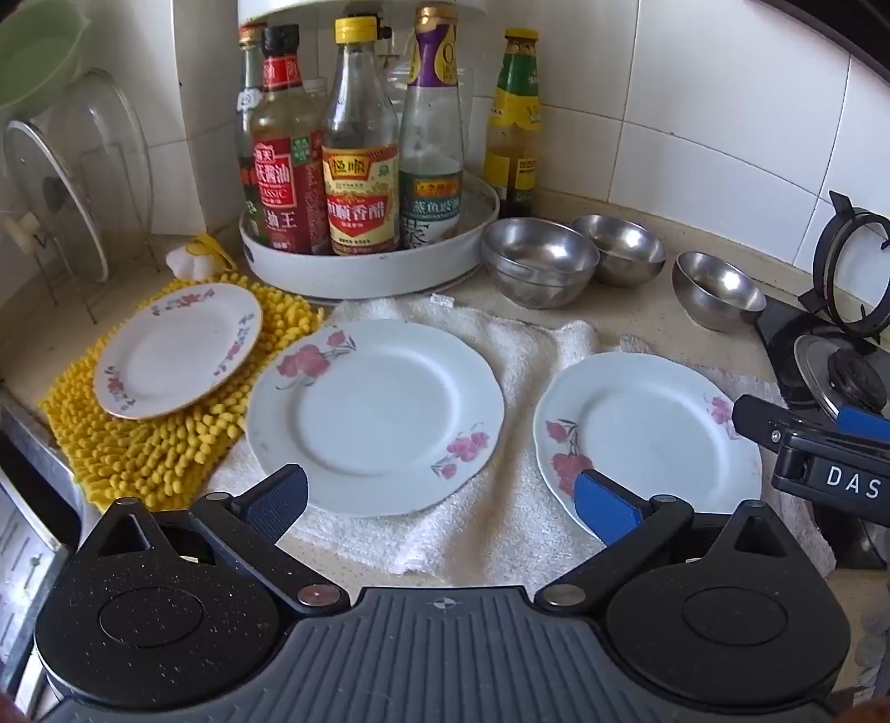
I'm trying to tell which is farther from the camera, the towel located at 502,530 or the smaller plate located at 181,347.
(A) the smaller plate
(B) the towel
A

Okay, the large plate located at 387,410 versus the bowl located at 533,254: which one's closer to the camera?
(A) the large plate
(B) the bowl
A

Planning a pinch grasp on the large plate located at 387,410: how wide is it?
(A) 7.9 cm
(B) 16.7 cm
B

